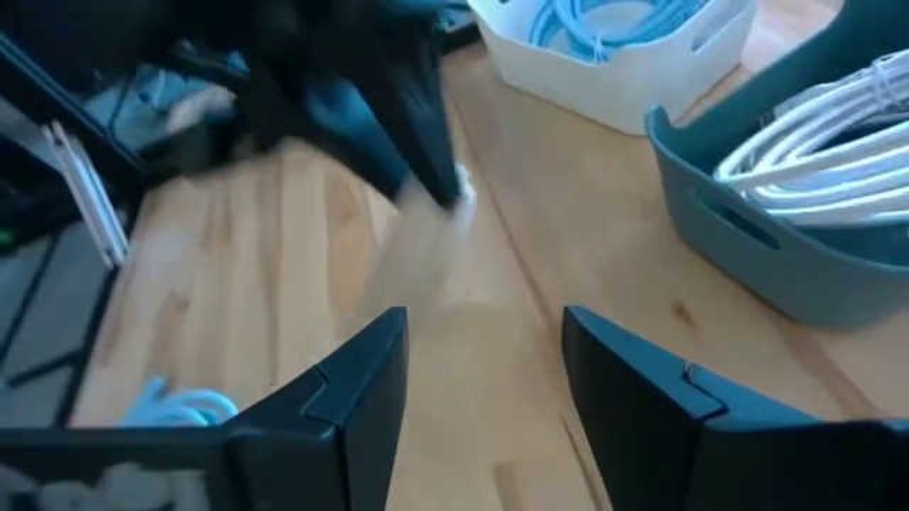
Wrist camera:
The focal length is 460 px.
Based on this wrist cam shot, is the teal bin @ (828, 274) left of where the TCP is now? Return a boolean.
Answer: False
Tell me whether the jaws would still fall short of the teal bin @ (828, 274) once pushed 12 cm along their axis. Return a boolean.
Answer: False
